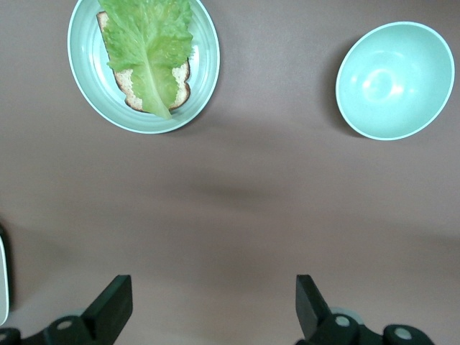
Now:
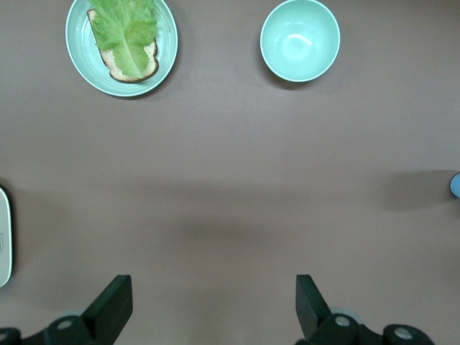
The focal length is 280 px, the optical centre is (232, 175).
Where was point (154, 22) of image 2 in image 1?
[189, 38]
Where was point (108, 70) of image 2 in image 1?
[123, 95]
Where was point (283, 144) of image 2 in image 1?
[340, 203]
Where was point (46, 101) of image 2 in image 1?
[44, 126]
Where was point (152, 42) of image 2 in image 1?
[183, 63]
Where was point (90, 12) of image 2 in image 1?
[102, 16]
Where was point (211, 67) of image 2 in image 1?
[260, 100]
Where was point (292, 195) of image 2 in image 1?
[340, 260]
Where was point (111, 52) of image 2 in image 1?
[128, 72]
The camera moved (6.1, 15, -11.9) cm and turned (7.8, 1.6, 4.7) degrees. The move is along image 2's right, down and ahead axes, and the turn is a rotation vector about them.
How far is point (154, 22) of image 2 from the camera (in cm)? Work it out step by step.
Same point in image 1: (189, 38)
Lens distortion: small
With the camera's turn undone = (189, 38) rotated by (-7.8, -1.6, -4.7) degrees = (174, 86)
Parallax in y = 86 - 22 = 64 px
Pixels from centre = 86 - 175 = -89 px
Depth = (focal length · move down - pixels from centre · move ahead) / parallax = (280 · 15 - (-89) · (-11.9)) / 64 = (4200 - 1059.1) / 64 = 3140.9 / 64 = 49.1 cm
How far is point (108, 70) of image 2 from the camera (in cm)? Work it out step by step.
Same point in image 1: (123, 95)
Lens distortion: small
With the camera's turn undone = (123, 95) rotated by (-7.8, -1.6, -4.7) degrees = (112, 143)
Parallax in y = 143 - 70 = 73 px
Pixels from centre = 143 - 175 = -32 px
Depth = (focal length · move down - pixels from centre · move ahead) / parallax = (280 · 15 - (-32) · (-11.9)) / 73 = (4200 - 380.8) / 73 = 3819.2 / 73 = 52.3 cm
